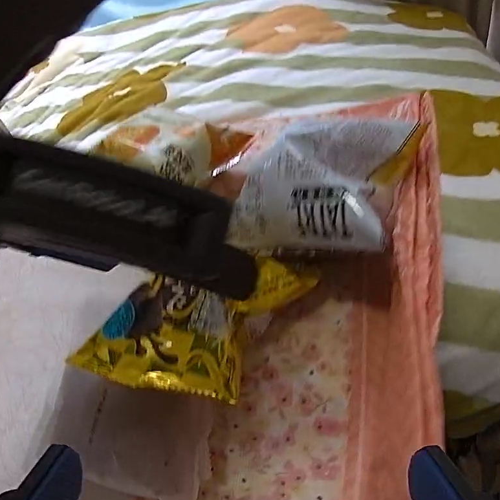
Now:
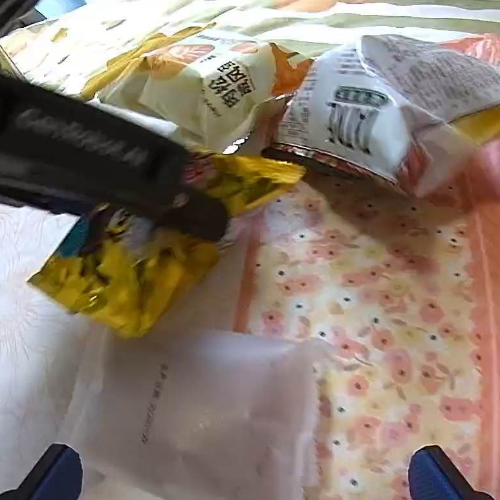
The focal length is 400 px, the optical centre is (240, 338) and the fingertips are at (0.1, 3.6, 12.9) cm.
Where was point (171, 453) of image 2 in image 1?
[109, 453]
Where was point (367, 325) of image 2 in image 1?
[260, 362]
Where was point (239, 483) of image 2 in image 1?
[154, 476]
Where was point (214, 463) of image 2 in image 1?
[138, 461]
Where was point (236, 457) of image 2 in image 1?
[152, 457]
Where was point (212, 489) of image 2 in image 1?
[136, 480]
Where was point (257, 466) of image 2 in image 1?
[166, 463]
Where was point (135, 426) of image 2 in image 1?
[85, 432]
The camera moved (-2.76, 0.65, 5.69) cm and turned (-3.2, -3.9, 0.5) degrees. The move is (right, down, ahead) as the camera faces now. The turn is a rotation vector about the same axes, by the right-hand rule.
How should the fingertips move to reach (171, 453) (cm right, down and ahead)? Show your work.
Match in image 1: (109, 453)
Lens distortion: too large to triangulate
Depth by eye ≈ 13.8 cm
Right of the camera ≈ -2.5 cm
Down from the camera ≈ 4.2 cm
From the fingertips = (right, down, depth) - fingertips = (-2.5, 4.2, 13.8) - (0.1, 3.6, 12.9) = (-2.6, 0.6, 0.9) cm
If I closed now, would that point be between the fingertips? maybe
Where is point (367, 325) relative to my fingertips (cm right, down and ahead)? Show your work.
Match in image 1: (260, 362)
Lens distortion: small
Without the rotation = (260, 362) rotated by (3.2, 3.9, -0.5) degrees = (287, 339)
Shift in x = 287 - 367 = -80 px
Pixels from centre = 287 - 240 = 47 px
Depth = (focal length * move right - pixels from centre * move ahead) / shift = (400 * (-2.76) - 47 * 5.69) / (-80) = (-1104 - 267.43) / (-80) = -1371.43 / (-80) = 17.1 cm
Right of the camera ≈ 5.6 cm
Down from the camera ≈ -0.6 cm
From the fingertips = (right, down, depth) - fingertips = (5.6, -0.6, 17.1) - (0.1, 3.6, 12.9) = (5.5, -4.2, 4.2) cm
If I closed now, would that point be between the fingertips? no
